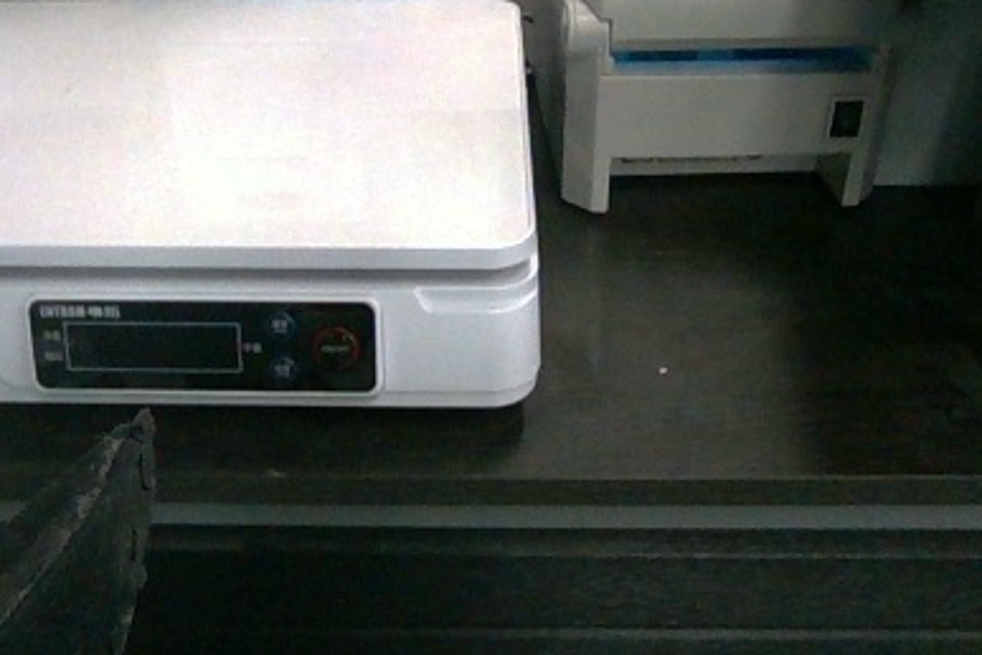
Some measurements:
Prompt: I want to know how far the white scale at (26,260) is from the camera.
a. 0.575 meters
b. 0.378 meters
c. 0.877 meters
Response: b

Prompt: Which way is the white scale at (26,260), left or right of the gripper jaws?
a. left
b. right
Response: a

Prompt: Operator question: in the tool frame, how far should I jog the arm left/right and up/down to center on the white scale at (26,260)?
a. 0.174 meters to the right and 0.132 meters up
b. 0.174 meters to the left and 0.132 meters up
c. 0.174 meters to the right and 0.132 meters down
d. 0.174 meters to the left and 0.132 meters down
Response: d

